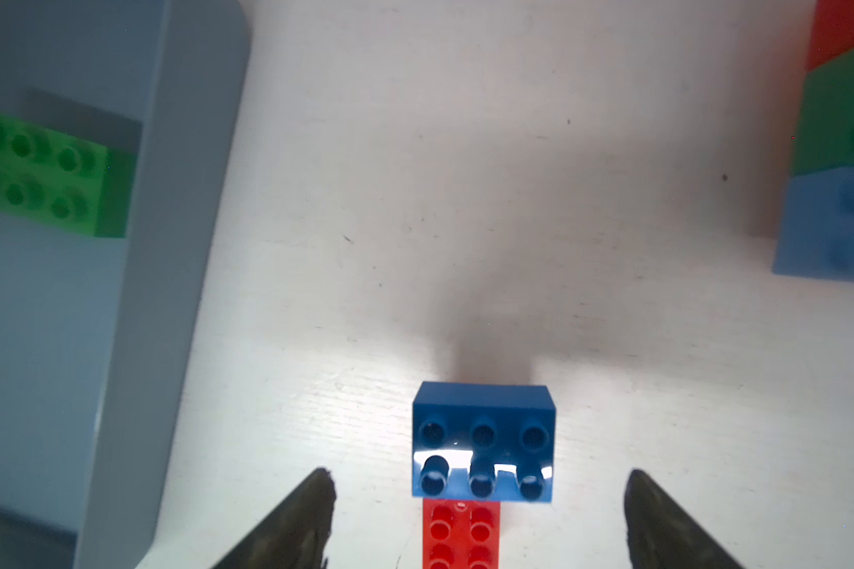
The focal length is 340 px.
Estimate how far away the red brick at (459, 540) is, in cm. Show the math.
Real size ≈ 3.1 cm
Opposite edges: (422, 540), (499, 542)
Size in pixels = √((499 - 422)² + (542 - 540)²) = 77 px
Distance from the camera = focal length × real size / size in pixels = 340 × 3.1 / 77 = 13.7 cm
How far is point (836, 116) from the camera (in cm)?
10.3
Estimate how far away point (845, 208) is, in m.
0.100
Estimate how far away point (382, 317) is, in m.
0.147
